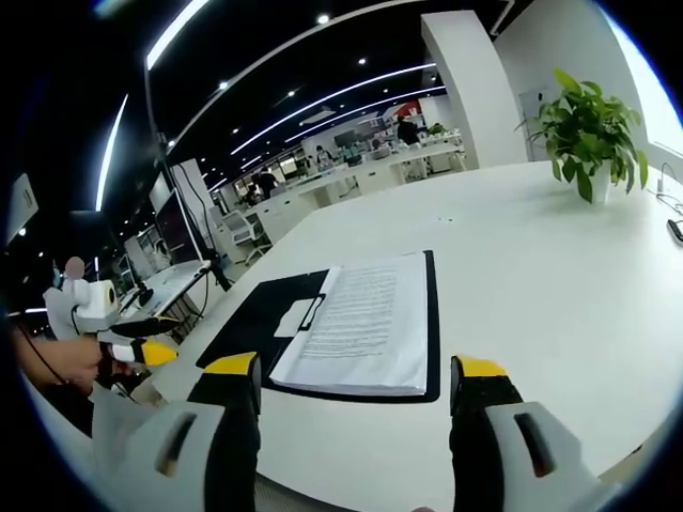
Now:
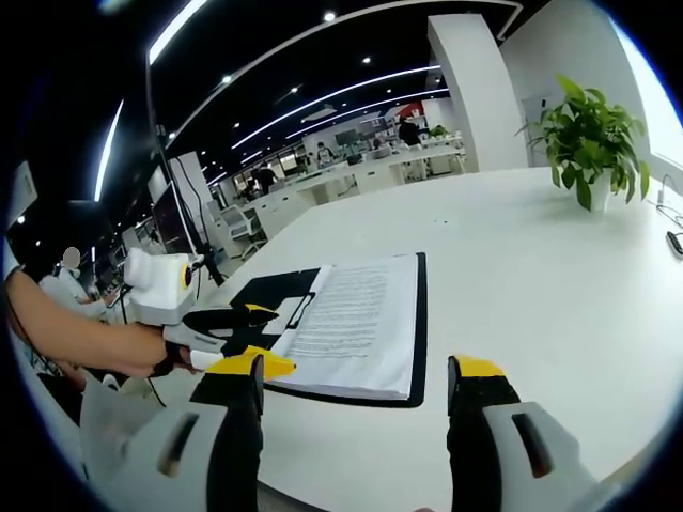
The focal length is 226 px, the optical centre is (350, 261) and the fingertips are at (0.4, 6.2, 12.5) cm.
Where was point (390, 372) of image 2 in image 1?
[407, 369]
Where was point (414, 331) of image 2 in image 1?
[426, 328]
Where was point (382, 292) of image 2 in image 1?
[392, 291]
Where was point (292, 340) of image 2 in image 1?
[305, 341]
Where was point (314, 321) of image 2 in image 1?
[327, 322]
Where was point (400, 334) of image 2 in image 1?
[413, 331]
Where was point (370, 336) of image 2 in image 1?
[384, 334]
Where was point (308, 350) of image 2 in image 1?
[322, 350]
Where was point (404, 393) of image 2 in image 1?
[421, 388]
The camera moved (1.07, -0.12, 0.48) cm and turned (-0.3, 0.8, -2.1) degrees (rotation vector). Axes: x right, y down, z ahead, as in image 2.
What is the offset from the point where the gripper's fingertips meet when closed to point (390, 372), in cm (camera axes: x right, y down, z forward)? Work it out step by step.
In image 1: (407, 369)
Lens distortion: small
Without the rotation = (407, 369) rotated by (0.3, -0.8, 2.1) degrees = (400, 369)
Disparity in x = 400 - 390 = 10 px
Pixels from centre = 400 - 350 = 50 px
Depth = (focal length * move right - pixels from centre * move ahead) / disparity = (226 * 1.07 - 50 * 0.48) / 10 = (241.82 - 24) / 10 = 217.82 / 10 = 21.8 cm
Right of the camera ≈ 4.3 cm
Down from the camera ≈ 11.9 cm
From the fingertips = (right, down, depth) - fingertips = (4.3, 11.9, 21.8) - (0.4, 6.2, 12.5) = (3.9, 5.7, 9.3) cm
Would closing now pinch that exact spot? no
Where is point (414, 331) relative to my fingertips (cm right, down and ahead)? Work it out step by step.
In image 1: (426, 328)
Lens distortion: small
Without the rotation = (426, 328) rotated by (0.3, -0.8, 2.1) degrees = (420, 329)
Disparity in x = 420 - 414 = 6 px, too small to triangulate
Depth ≈ 27.4 cm
Right of the camera ≈ 8.2 cm
Down from the camera ≈ 9.1 cm
From the fingertips = (right, down, depth) - fingertips = (8.2, 9.1, 27.4) - (0.4, 6.2, 12.5) = (7.8, 2.9, 14.9) cm
Would closing now pinch that exact spot? no
